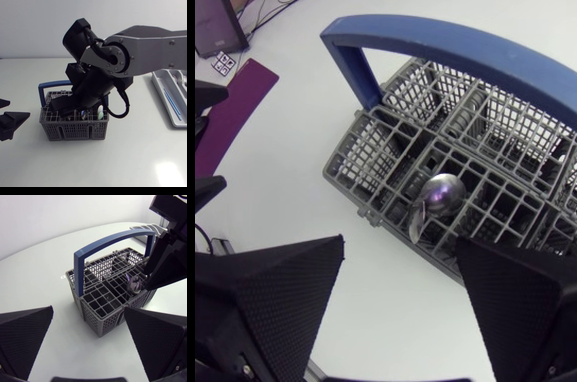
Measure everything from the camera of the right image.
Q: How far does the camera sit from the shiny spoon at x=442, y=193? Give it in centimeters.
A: 14 cm
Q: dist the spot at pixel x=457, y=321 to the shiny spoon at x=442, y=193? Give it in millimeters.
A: 179 mm
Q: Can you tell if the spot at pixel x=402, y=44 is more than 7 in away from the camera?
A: no
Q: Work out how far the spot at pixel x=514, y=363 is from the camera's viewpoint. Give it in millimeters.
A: 58 mm
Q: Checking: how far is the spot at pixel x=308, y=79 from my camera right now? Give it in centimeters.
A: 42 cm
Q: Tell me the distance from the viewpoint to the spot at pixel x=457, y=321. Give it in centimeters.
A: 23 cm
